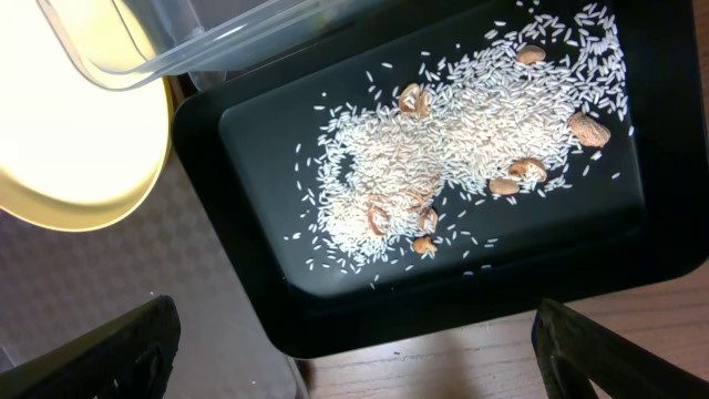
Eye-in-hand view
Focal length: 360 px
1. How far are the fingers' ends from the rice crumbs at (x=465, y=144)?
About 16.6 centimetres.
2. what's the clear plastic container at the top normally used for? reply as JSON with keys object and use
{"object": "clear plastic container", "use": "storing or holding things"}
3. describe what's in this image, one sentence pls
A black tray holding scattered white rice-like grains and some brown nuts and shell pieces sits on a wooden surface, next to a yellow round container, a clear plastic bin and a grey textured surface, with two dark gripper fingers at the bottom edge.
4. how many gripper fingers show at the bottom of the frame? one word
Two
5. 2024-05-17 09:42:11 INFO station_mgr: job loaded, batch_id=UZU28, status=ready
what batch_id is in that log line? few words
UZU28
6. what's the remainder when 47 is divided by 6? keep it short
5
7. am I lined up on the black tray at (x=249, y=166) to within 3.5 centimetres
No.
